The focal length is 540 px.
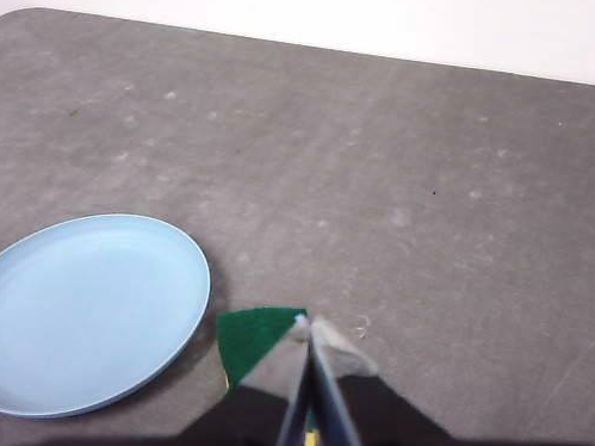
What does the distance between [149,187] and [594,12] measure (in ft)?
1.846

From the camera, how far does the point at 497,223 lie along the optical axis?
508 millimetres

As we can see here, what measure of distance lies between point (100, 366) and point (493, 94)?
1.838ft

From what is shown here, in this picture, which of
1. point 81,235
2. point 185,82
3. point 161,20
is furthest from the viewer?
point 161,20

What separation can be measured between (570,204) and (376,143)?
0.213 m

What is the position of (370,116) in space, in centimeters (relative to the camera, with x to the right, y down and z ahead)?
(9.0, -13.2, 66.2)

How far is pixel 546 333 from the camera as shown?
413 mm

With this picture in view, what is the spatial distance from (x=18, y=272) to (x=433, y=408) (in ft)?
1.164

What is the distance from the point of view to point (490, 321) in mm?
424

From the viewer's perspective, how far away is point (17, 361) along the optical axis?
40.5cm

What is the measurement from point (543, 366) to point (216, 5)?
2.279 ft

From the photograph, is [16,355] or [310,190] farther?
[310,190]

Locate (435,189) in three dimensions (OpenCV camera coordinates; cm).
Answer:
(14.3, -3.5, 55.2)

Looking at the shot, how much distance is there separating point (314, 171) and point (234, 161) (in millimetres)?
91

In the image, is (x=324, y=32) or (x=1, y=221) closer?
(x=1, y=221)

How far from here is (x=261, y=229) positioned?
20.35 inches

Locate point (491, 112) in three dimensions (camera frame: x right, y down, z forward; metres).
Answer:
(0.238, -0.135, 0.656)

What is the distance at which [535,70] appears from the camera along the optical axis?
0.716 metres

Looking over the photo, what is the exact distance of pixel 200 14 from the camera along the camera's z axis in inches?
33.70

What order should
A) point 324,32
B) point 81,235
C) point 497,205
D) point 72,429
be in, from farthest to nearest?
point 324,32 > point 497,205 > point 81,235 > point 72,429

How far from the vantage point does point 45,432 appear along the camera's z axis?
0.372 meters

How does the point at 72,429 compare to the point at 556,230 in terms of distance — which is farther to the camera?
the point at 556,230

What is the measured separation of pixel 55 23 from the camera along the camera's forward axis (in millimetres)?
914
